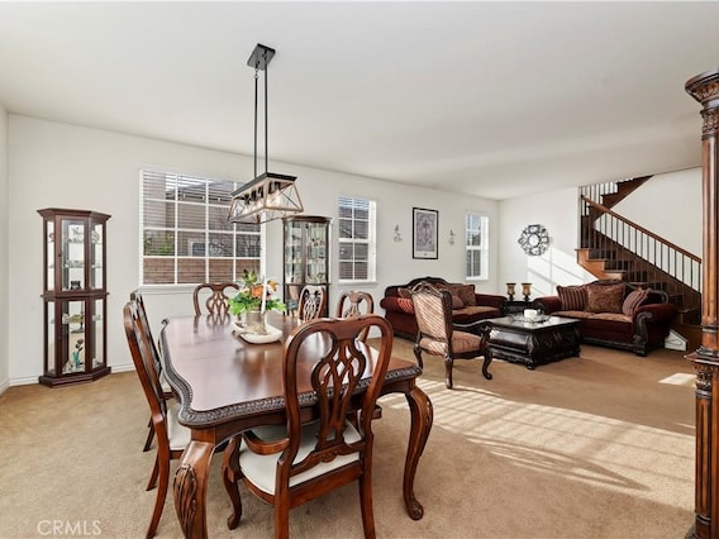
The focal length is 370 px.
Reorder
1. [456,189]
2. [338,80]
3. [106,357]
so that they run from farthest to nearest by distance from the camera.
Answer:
1. [456,189]
2. [106,357]
3. [338,80]

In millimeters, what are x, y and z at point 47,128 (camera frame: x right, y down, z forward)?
(-3197, -1448, 3782)

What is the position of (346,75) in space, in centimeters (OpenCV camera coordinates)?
(-10, -150, 283)

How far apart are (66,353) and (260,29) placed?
3.61m

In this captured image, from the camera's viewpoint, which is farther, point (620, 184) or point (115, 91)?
point (620, 184)

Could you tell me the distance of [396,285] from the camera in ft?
21.4

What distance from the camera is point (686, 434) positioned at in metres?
2.65

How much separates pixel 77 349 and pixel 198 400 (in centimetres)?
343

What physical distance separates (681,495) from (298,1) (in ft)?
11.2

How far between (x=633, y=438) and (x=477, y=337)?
1550 millimetres

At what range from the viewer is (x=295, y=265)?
519cm

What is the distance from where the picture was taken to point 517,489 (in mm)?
2015

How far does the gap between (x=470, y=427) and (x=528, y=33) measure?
9.04 ft

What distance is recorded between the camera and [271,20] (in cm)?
221

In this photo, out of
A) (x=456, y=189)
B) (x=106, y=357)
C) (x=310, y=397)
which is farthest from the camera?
(x=456, y=189)

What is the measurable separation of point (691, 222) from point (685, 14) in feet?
18.0

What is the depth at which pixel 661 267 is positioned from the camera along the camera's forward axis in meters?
6.38

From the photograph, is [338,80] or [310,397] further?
[338,80]

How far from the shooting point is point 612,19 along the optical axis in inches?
86.3

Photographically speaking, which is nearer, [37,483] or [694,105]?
[37,483]

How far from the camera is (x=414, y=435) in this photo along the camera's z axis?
177 cm

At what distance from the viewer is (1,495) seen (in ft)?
6.42

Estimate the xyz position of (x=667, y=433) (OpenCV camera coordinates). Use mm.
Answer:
(2259, 1200, 2667)
